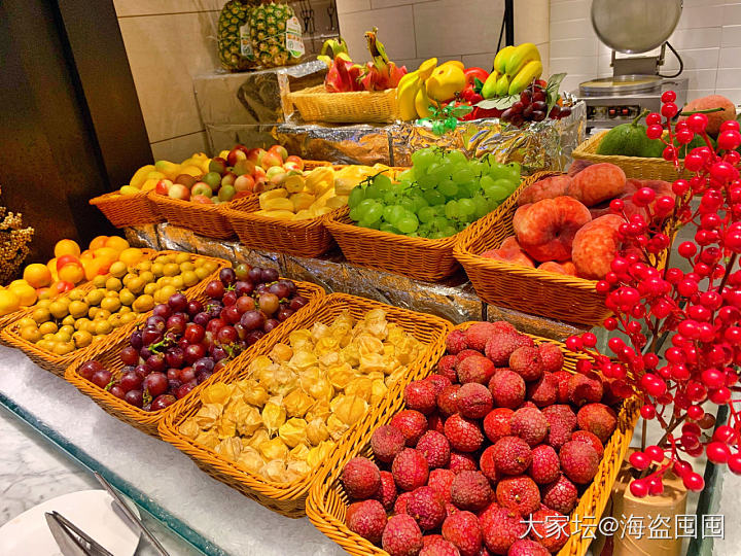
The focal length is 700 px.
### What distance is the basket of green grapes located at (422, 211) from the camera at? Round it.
The picture puts the basket of green grapes located at (422, 211) at a depth of 34 inches.

